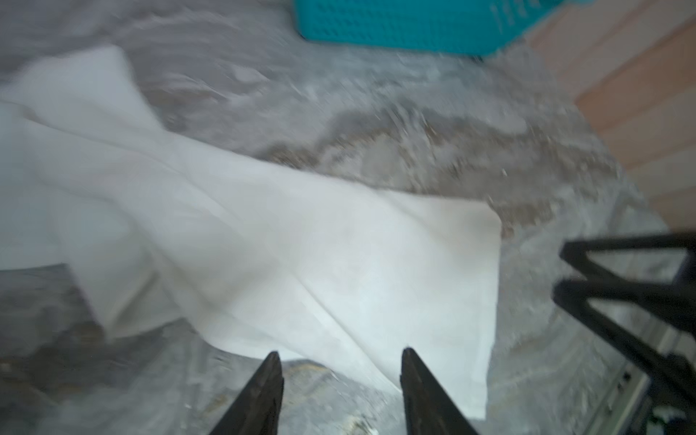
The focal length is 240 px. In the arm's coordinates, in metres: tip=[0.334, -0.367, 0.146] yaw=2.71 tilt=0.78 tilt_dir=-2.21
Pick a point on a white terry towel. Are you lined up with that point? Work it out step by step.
White terry towel: at (332, 270)
Spot straight below the gripper: (308, 330)
Gap right in the image: about 0.020 m
Gap up in the image: about 0.049 m
Image right, in the arm's axes = (cos(yaw), sin(yaw)) = (cos(2.71), sin(2.71)) = (-0.908, 0.418)
Image up, in the arm's axes = (-sin(yaw), cos(yaw)) = (-0.418, -0.908)
Move = gap right * image right + gap up * image up = 0.020 * (-0.908, 0.418) + 0.049 * (-0.418, -0.908) = (-0.039, -0.036) m
Target = tip + move = (0.334, -0.367) + (-0.039, -0.036) = (0.295, -0.403) m
Distance to move = sqrt((-0.039)^2 + (-0.036)^2) = 0.053 m
Lined up (within 0.02 m)? 0.053 >= 0.02, so no
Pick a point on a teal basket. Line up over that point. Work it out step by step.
Teal basket: at (469, 28)
Spot straight below the gripper: (308, 330)
Gap right in the image: about 0.174 m
Gap up in the image: about 0.309 m
Image right, in the arm's axes = (cos(yaw), sin(yaw)) = (cos(2.71), sin(2.71)) = (-0.908, 0.418)
Image up, in the arm's axes = (-sin(yaw), cos(yaw)) = (-0.418, -0.908)
Move = gap right * image right + gap up * image up = 0.174 * (-0.908, 0.418) + 0.309 * (-0.418, -0.908) = (-0.287, -0.208) m
Target = tip + move = (0.334, -0.367) + (-0.287, -0.208) = (0.047, -0.575) m
Distance to move = sqrt((-0.287)^2 + (-0.208)^2) = 0.354 m
Lined up to begin with (within 0.02 m)? 0.354 >= 0.02, so no
